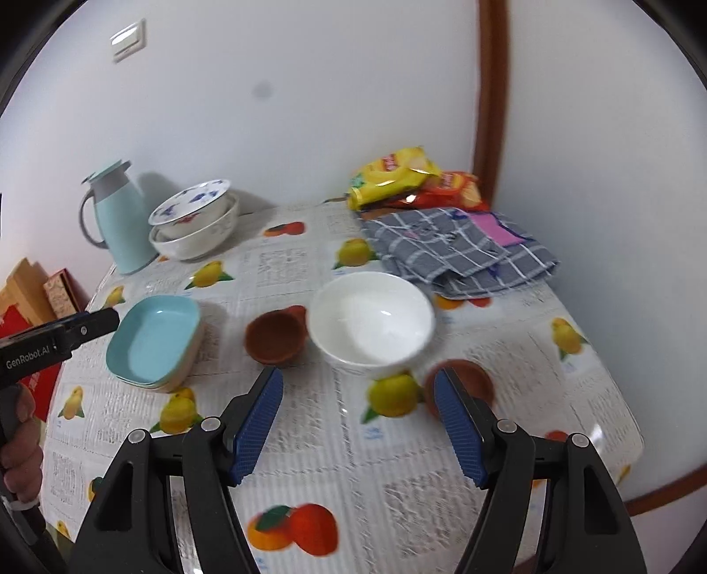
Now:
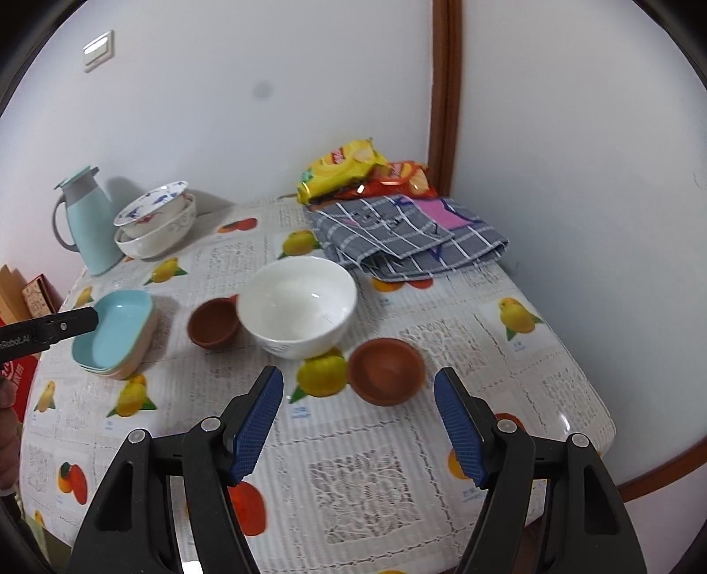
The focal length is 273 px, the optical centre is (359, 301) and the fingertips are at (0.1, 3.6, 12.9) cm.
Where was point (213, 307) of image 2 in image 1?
[271, 320]
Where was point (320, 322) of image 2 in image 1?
[394, 343]
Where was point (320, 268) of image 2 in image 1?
[388, 285]
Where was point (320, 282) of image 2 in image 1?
[390, 299]
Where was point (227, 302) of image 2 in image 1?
[286, 315]
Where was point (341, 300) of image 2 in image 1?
[414, 319]
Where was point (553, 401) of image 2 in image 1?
[596, 419]
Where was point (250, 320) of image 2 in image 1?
[321, 339]
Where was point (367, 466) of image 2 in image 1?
[439, 483]
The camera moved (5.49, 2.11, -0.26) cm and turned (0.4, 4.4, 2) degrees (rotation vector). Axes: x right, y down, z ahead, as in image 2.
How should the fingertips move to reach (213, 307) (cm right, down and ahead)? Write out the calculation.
Same point in image 1: (271, 320)
Lens distortion: too large to triangulate
Estimated depth ≈ 30.1 cm
Right of the camera ≈ -17.9 cm
Down from the camera ≈ 0.9 cm
Offset = (right, down, depth) − fingertips = (-17.9, 0.9, 30.1) − (0.1, 3.6, 12.9) = (-18.0, -2.7, 17.2) cm
Between the fingers? no
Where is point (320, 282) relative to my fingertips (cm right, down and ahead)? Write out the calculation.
Same point in image 1: (390, 299)
Lens distortion: small
Corrected for the turn = (390, 299) rotated by (-0.4, -4.4, -2) degrees = (369, 300)
Disparity in x = 369 − 320 = 49 px
Pixels from centre = 369 − 359 = 10 px
Depth = (focal length × move right − pixels from centre × move ahead) ÷ disparity = (273 × 5.49 − 10 × (-0.26)) ÷ 49 = (1498.77 − (-2.6)) ÷ 49 = 1501.37 ÷ 49 = 30.6 cm
Right of the camera = (x − centre x) × depth ÷ focal length = (320 − 359) × 30.6 ÷ 273 = -4.4 cm
Down from the camera = (y − centre y) × depth ÷ focal length = (282 − 301) × 30.6 ÷ 273 = -2.1 cm
Offset = (right, down, depth) − fingertips = (-4.4, -2.1, 30.6) − (0.1, 3.6, 12.9) = (-4.5, -5.7, 17.7) cm
Between the fingers? no
